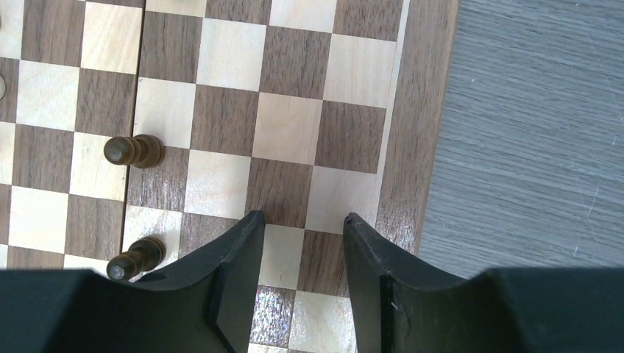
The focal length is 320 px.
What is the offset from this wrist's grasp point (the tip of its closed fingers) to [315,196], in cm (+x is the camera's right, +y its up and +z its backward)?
(0.6, 1.0, 0.0)

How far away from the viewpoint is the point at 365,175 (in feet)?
0.486

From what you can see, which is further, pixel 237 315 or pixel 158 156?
pixel 158 156

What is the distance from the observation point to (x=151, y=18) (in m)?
0.145

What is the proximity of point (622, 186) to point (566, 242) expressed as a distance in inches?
1.60

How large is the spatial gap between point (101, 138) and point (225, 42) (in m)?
0.075

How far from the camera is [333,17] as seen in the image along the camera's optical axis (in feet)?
0.470

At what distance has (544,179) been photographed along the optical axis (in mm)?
170

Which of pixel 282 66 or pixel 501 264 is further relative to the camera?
pixel 501 264

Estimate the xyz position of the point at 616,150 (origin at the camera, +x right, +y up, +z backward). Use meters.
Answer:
(0.164, 0.016, -0.167)

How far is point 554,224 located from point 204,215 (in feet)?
0.607

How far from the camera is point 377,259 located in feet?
0.286

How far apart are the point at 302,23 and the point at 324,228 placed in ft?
0.310

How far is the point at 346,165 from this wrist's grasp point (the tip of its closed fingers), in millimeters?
33

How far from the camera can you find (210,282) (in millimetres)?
72

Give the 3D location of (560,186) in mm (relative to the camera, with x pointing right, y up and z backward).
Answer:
(136, -3, -170)

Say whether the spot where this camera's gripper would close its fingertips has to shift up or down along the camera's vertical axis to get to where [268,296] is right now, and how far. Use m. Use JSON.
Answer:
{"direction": "down", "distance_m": 0.038}

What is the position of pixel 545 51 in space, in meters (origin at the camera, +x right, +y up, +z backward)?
(0.124, 0.068, -0.165)

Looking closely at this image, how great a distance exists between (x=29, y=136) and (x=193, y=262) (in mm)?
130

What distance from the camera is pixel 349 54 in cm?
14.4

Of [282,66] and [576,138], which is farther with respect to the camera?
[576,138]

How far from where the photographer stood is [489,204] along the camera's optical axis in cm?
17.2

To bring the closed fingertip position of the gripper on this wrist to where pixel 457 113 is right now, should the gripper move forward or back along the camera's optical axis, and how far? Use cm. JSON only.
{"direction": "forward", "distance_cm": 2.0}

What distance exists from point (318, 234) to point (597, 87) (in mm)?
165

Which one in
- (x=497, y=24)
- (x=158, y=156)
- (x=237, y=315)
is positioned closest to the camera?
(x=237, y=315)

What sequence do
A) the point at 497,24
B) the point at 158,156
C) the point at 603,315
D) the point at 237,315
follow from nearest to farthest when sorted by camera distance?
the point at 603,315 → the point at 237,315 → the point at 158,156 → the point at 497,24

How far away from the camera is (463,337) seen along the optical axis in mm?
42
